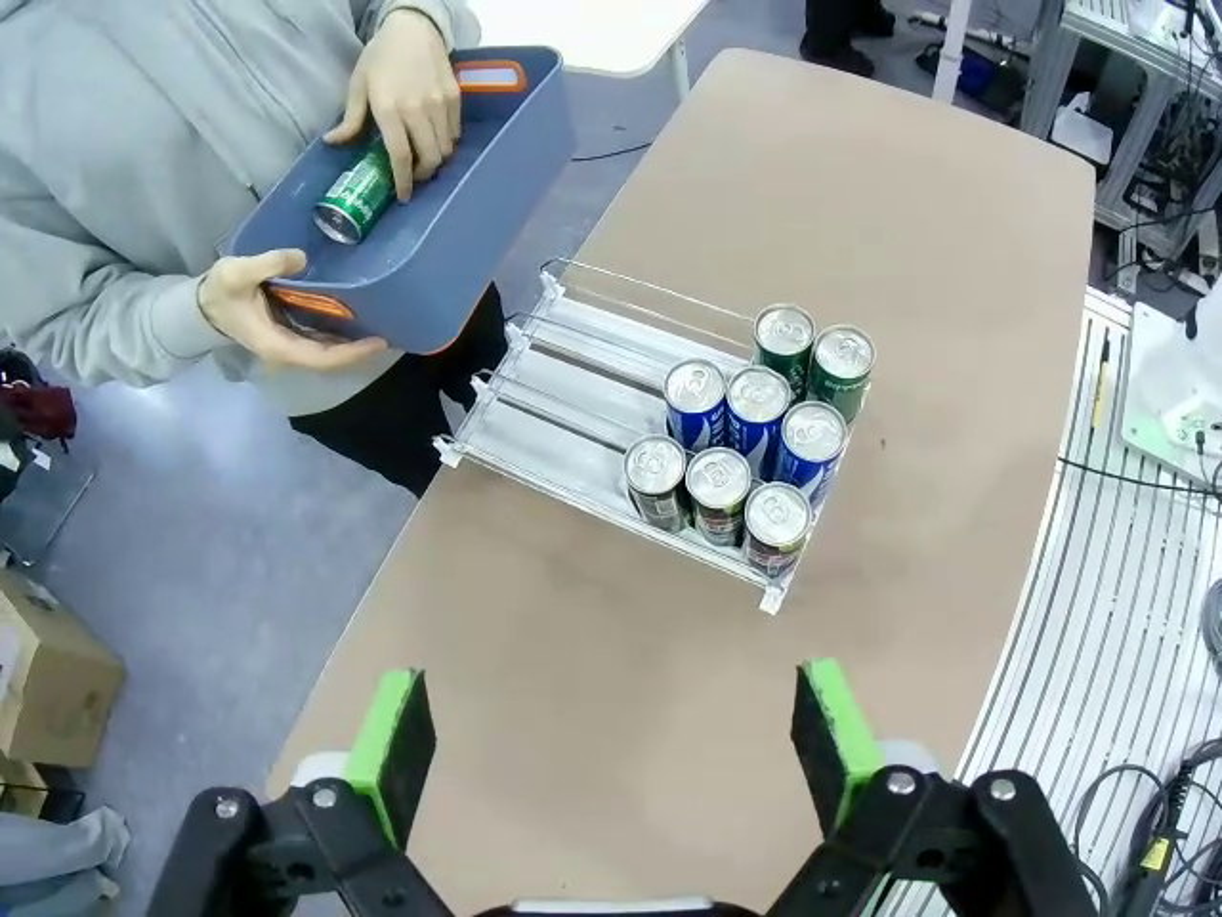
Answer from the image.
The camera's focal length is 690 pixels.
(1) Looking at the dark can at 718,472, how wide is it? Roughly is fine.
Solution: About 2in across.
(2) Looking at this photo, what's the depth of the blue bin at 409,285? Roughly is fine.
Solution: Around 17in.
